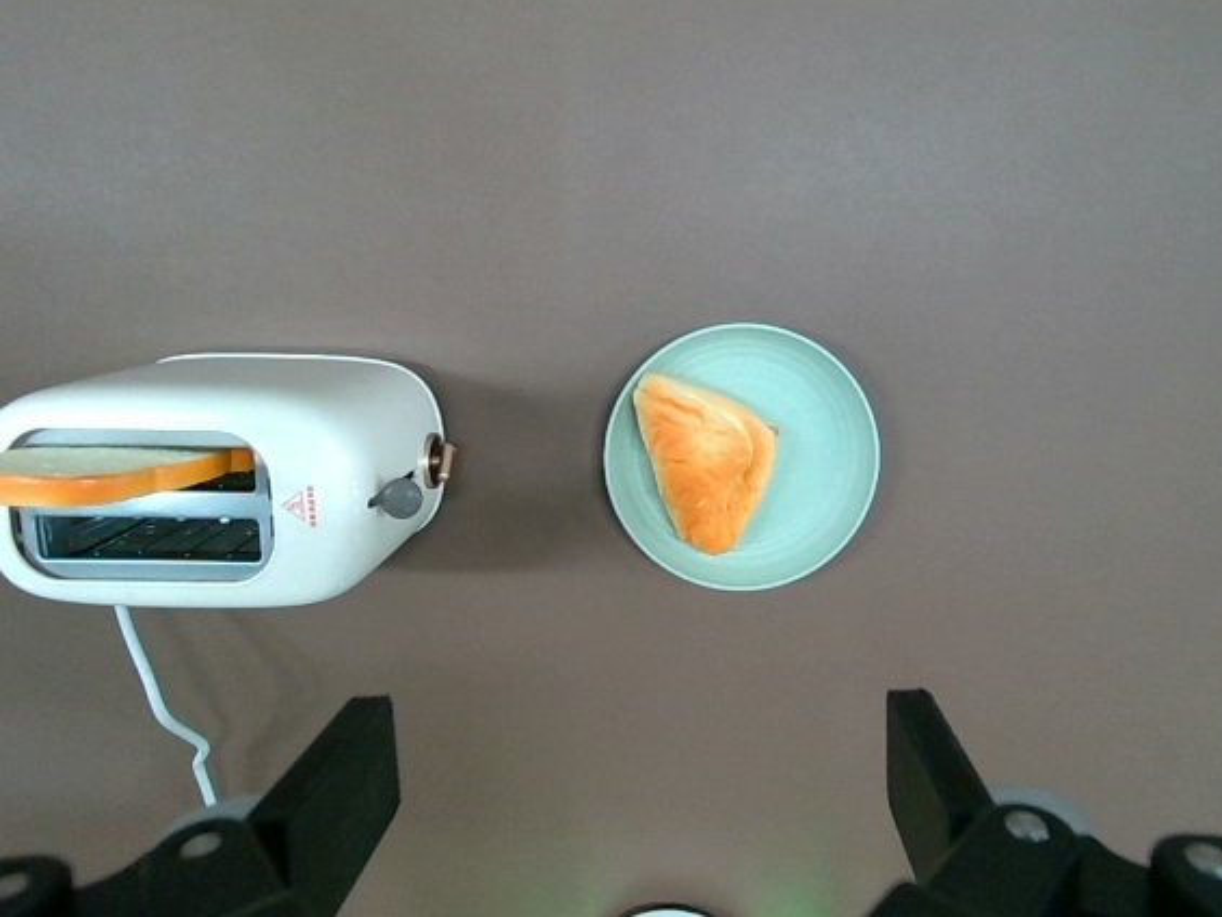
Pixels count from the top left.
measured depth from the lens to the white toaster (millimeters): 472
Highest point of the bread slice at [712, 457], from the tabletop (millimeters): 47
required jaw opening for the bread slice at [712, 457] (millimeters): 98
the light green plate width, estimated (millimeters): 199
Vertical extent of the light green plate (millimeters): 16
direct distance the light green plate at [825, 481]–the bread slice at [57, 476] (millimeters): 457
